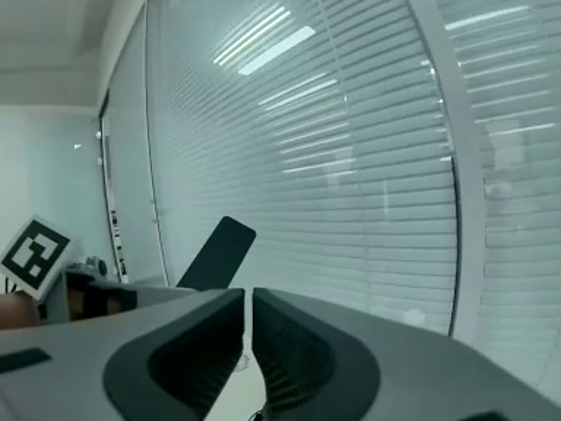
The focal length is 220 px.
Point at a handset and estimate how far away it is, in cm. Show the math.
Pixel: (219, 250)
Endpoints: (202, 248), (236, 271)
Size in pixels = sqrt((236 - 202)**2 + (271 - 248)**2) = 41 px
True size ~ 4.5 cm
Depth = focal length * true size / size in pixels = 220 * 4.5 / 41 = 24.1 cm
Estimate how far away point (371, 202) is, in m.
0.345
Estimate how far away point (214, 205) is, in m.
0.652
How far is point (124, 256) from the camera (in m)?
1.577
